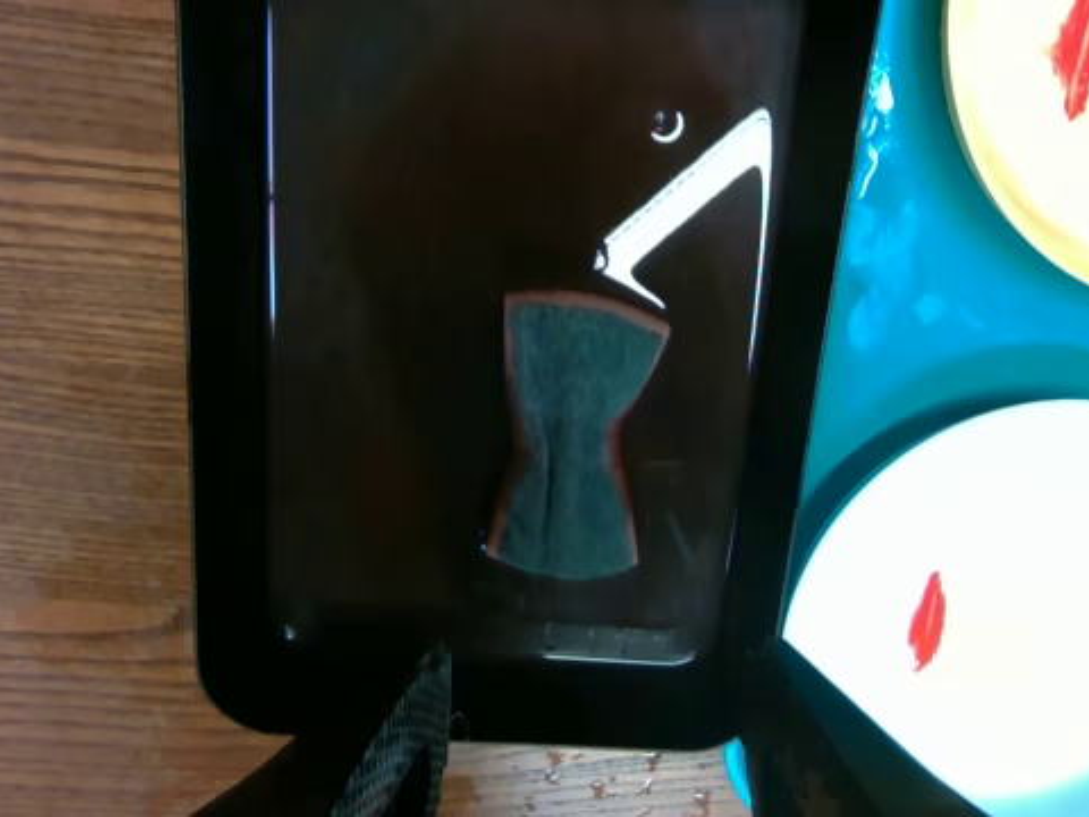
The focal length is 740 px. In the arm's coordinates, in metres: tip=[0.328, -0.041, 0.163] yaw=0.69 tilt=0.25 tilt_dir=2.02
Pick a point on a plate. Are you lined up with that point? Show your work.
Plate: at (1033, 611)
Spot straight below the gripper: (568, 422)
Offset right in the image ≈ 0.182 m
Offset up in the image ≈ -0.081 m
Image right, in the arm's axes = (cos(yaw), sin(yaw)) = (cos(0.69), sin(0.69)) = (0.771, 0.637)
Image up, in the arm's axes = (-sin(yaw), cos(yaw)) = (-0.637, 0.771)
Move = offset right * image right + offset up * image up = 0.182 * (0.771, 0.637) + (-0.081) * (-0.637, 0.771) = (0.192, 0.053) m
Target = tip + move = (0.328, -0.041) + (0.192, 0.053) = (0.520, 0.012) m
Length of the move = sqrt(0.192^2 + 0.053^2) = 0.199 m
Lined up (within 0.02 m)? 0.199 >= 0.02, so no
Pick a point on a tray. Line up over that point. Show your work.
Tray: at (972, 332)
Spot straight below the gripper: (568, 422)
Offset right in the image ≈ 0.144 m
Offset up in the image ≈ 0.027 m
Image right, in the arm's axes = (cos(yaw), sin(yaw)) = (cos(0.69), sin(0.69)) = (0.771, 0.637)
Image up, in the arm's axes = (-sin(yaw), cos(yaw)) = (-0.637, 0.771)
Move = offset right * image right + offset up * image up = 0.144 * (0.771, 0.637) + 0.027 * (-0.637, 0.771) = (0.094, 0.113) m
Target = tip + move = (0.328, -0.041) + (0.094, 0.113) = (0.422, 0.072) m
Length of the move = sqrt(0.094^2 + 0.113^2) = 0.147 m
Lined up already (within 0.02 m)? 0.147 >= 0.02, so no
